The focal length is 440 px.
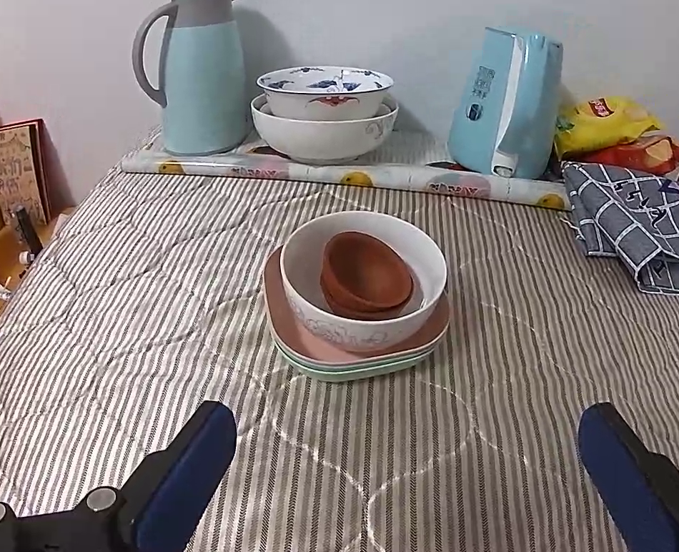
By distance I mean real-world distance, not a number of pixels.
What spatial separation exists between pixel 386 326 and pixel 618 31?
2.042 ft

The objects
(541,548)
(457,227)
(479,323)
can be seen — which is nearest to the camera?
(541,548)

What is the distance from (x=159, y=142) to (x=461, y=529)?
0.64 meters

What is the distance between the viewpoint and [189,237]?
45.6cm

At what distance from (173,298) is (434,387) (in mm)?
246

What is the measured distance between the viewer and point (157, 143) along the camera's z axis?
2.022 ft

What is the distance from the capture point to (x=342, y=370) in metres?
0.30

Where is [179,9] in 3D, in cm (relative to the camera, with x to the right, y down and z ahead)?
(-21.8, -33.6, 46.3)

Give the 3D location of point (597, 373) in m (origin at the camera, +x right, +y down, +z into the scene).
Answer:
(0.221, 0.086, 0.328)

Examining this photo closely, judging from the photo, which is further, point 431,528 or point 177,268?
point 177,268

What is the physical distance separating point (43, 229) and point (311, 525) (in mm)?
819

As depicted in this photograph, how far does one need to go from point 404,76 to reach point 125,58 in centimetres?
47.2

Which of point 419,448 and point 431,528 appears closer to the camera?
point 431,528

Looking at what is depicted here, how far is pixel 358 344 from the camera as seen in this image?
0.975 feet

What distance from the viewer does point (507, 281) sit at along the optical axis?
0.41 meters

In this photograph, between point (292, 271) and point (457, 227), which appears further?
point (457, 227)

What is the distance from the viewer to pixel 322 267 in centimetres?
31.1

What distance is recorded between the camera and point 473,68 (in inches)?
19.94

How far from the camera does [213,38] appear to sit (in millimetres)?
491

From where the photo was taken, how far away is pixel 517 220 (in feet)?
1.62

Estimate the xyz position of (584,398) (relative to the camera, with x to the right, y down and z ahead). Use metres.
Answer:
(0.199, 0.103, 0.312)

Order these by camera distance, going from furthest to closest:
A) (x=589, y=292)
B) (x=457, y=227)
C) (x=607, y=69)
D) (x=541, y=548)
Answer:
(x=607, y=69) → (x=457, y=227) → (x=589, y=292) → (x=541, y=548)

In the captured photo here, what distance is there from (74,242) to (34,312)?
0.11 metres
